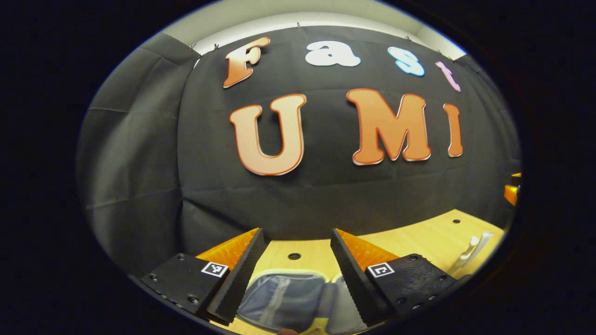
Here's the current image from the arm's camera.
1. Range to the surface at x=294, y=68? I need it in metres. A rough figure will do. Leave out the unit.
0.49
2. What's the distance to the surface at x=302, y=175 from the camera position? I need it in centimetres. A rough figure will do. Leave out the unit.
54
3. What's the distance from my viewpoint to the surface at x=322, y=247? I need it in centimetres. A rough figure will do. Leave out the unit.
54
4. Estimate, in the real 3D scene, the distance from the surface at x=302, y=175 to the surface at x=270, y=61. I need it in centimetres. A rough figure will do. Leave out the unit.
61
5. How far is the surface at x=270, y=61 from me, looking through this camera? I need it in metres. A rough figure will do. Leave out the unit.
0.50
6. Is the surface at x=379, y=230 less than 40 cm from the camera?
no
